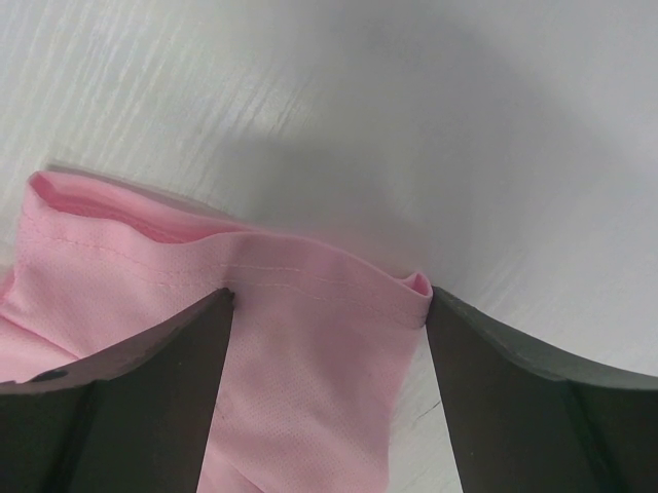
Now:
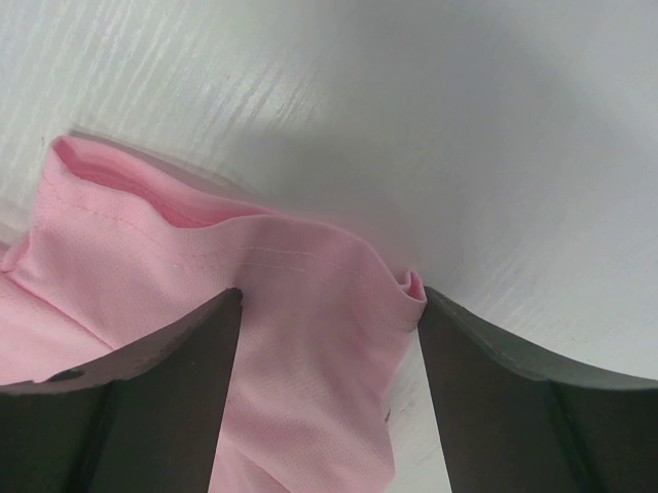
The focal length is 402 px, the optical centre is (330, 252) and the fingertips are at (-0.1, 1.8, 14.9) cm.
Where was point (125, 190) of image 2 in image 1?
[105, 217]
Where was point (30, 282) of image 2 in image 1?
[17, 316]
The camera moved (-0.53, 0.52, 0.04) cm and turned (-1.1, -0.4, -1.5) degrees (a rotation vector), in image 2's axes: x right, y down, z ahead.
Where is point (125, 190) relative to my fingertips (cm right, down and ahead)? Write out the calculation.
Match in image 1: (105, 217)
Lens distortion: small
Corrected for the turn = (105, 217) rotated by (1.1, 0.4, 1.5) degrees = (109, 204)
Parallax in x = 109 - 125 = -16 px
Pixels from centre = 109 - 330 = -221 px
Depth = (focal length · move right - pixels from centre · move ahead) / parallax = (402 · (-0.53) - (-221) · 0.04) / (-16) = (-213.06 - (-8.84)) / (-16) = -204.22 / (-16) = 12.8 cm
Right of the camera = (x - centre x) · depth / focal length = (125 - 330) · 12.8 / 402 = -6.5 cm
Down from the camera = (y - centre y) · depth / focal length = (190 - 252) · 12.8 / 402 = -2.0 cm
Offset = (right, down, depth) - fingertips = (-6.5, -2.0, 12.8) - (-0.1, 1.8, 14.9) = (-6.4, -3.8, -2.1) cm
Would closing now pinch that exact spot? no
